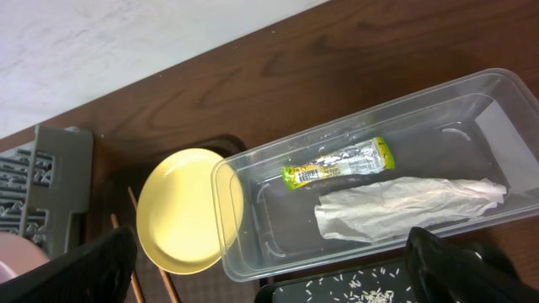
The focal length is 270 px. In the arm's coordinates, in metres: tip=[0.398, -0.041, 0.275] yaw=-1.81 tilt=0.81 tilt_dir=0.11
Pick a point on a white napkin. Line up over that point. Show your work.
White napkin: pixel (371, 213)
Spot straight below the gripper: (341, 244)
Offset right in the image ~ 0.039 m
Offset up in the image ~ 0.036 m
Image right, in the arm's axes = (cos(yaw), sin(yaw)) = (cos(-1.81), sin(-1.81)) = (-0.237, -0.972)
Image up, in the arm's axes = (-sin(yaw), cos(yaw)) = (0.972, -0.237)
Move = offset right * image right + offset up * image up = 0.039 * (-0.237, -0.972) + 0.036 * (0.972, -0.237) = (0.026, -0.046) m
New position = tip + move = (0.398, -0.041) + (0.026, -0.046) = (0.424, -0.087) m
Length of the move = sqrt(0.026**2 + (-0.046)**2) = 0.053 m
Already lined up (within 0.02 m)? 0.053 >= 0.02, so no
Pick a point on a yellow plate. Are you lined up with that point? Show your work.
Yellow plate: pixel (177, 225)
Spot straight below the gripper: (341, 244)
Offset right in the image ~ -0.250 m
Offset up in the image ~ 0.025 m
Image right, in the arm's axes = (cos(yaw), sin(yaw)) = (cos(-1.81), sin(-1.81)) = (-0.237, -0.972)
Image up, in the arm's axes = (-sin(yaw), cos(yaw)) = (0.972, -0.237)
Move = offset right * image right + offset up * image up = -0.250 * (-0.237, -0.972) + 0.025 * (0.972, -0.237) = (0.084, 0.237) m
New position = tip + move = (0.398, -0.041) + (0.084, 0.237) = (0.482, 0.196) m
Length of the move = sqrt(0.084**2 + 0.237**2) = 0.251 m
Lined up (within 0.02 m)? 0.251 >= 0.02, so no
